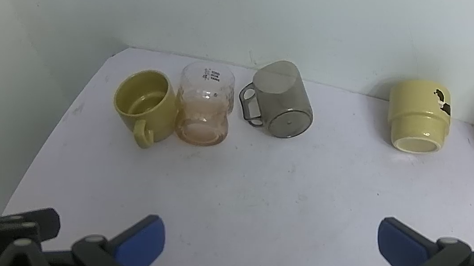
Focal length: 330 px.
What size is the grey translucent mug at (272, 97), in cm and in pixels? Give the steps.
Real size ≈ 10.8 cm
Endpoints: (262, 67), (286, 138)
Size in the image = √((286 − 262)² + (138 − 67)²) = 75 px
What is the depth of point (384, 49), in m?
0.421
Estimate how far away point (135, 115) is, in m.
0.399
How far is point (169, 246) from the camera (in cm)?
38.0
